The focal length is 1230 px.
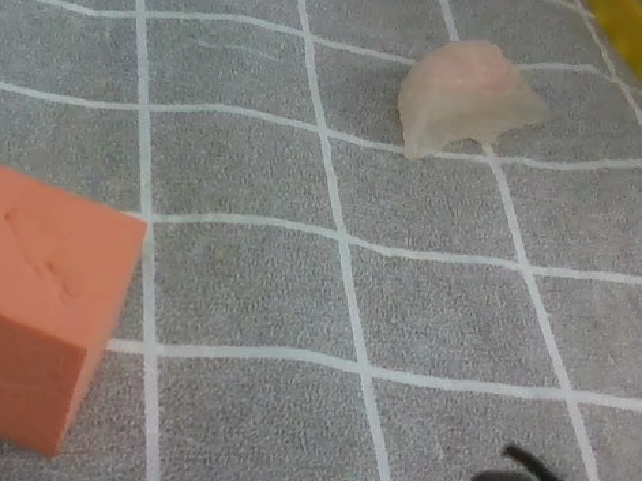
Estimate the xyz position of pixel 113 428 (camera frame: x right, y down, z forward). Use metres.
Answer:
(-0.042, 0.038, 0.247)

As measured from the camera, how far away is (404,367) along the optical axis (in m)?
0.286

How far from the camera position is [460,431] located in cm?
27.8

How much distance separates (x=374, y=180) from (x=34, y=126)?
0.293 feet

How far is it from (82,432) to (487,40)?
0.658ft

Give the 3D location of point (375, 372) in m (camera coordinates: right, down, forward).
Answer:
(0.012, 0.030, 0.282)

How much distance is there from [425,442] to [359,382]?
0.063 feet

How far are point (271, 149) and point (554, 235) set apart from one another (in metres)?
0.077

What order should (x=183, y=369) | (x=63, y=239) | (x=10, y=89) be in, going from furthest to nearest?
1. (x=10, y=89)
2. (x=183, y=369)
3. (x=63, y=239)

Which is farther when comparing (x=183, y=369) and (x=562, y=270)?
(x=562, y=270)

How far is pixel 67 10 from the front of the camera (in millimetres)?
334

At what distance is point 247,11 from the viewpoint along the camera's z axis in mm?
358

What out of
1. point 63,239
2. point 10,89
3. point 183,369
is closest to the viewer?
point 63,239

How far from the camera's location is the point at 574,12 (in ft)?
1.352

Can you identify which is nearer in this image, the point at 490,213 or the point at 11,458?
the point at 11,458

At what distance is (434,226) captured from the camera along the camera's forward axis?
32.2cm

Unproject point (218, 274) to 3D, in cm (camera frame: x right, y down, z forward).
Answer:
(-2.4, 0.8, 28.6)

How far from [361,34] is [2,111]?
118 millimetres

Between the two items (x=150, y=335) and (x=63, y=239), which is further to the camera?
(x=150, y=335)

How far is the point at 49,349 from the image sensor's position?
215mm

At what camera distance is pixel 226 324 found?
0.276 metres

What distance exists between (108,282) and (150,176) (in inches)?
3.14

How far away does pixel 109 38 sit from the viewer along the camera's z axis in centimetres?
33.1
